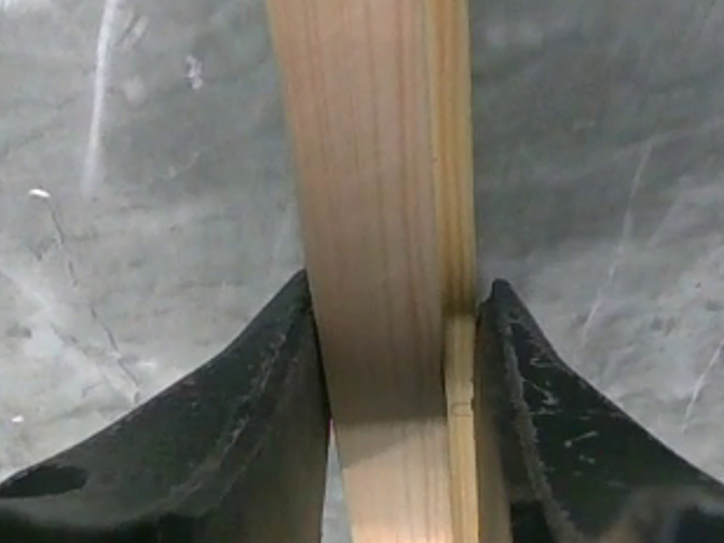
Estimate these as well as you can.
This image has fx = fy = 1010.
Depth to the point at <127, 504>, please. 3 inches
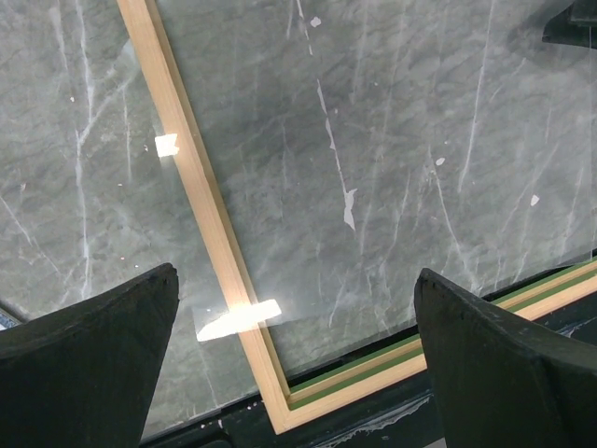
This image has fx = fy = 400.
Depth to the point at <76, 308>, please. 4 inches
